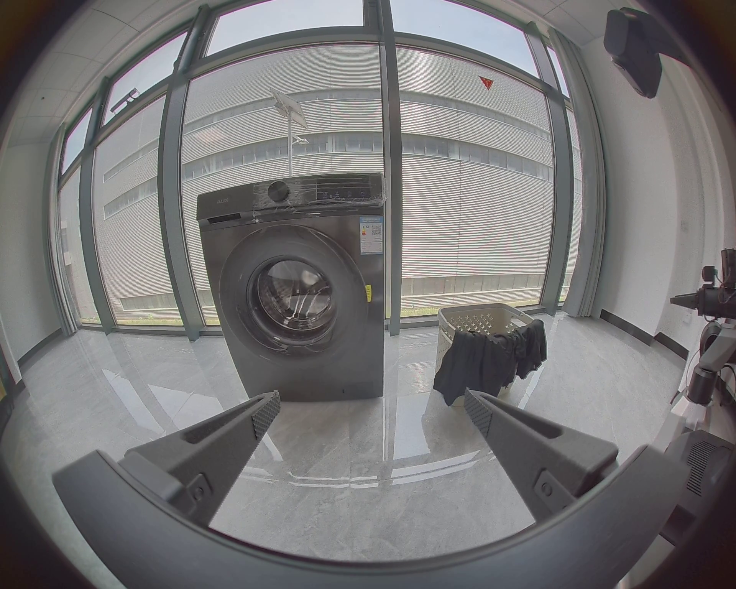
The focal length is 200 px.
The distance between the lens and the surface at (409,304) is 138.1 cm.
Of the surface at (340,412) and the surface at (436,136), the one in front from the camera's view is the surface at (340,412).
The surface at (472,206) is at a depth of 118.0 cm.
